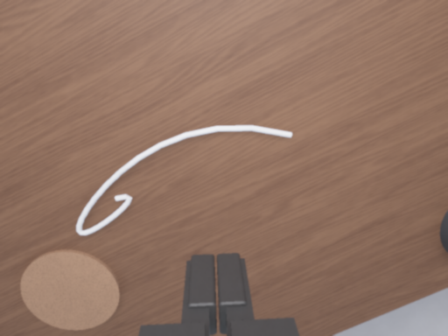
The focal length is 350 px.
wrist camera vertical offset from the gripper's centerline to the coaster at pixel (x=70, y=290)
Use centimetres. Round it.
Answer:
16 down
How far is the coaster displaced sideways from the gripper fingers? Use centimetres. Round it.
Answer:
14 left
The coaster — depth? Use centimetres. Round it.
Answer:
35
